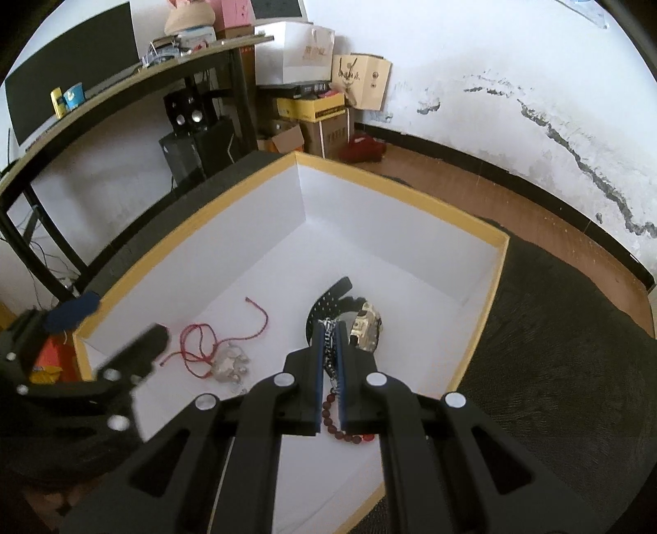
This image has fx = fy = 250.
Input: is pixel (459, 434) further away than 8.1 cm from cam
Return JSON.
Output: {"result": false}
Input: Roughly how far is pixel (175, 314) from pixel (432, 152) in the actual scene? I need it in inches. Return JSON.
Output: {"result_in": 61.6}
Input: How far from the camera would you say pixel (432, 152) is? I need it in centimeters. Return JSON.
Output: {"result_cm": 134.1}
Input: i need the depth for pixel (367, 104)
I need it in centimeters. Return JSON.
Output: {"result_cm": 121.6}
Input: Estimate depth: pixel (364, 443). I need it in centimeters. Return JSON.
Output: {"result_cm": 17.6}
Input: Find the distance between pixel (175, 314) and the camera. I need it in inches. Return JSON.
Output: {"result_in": 9.2}
